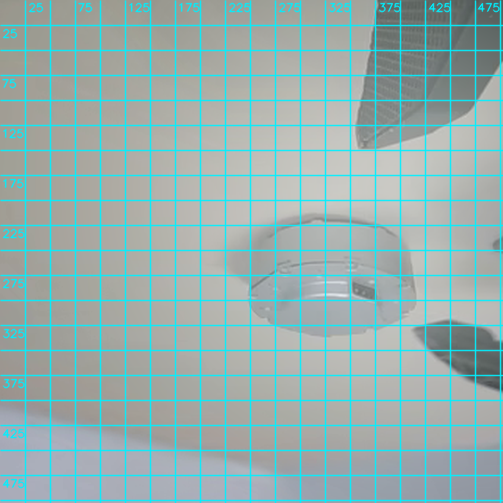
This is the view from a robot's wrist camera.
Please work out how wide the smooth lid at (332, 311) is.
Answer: 86 millimetres
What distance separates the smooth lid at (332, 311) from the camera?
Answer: 318 millimetres
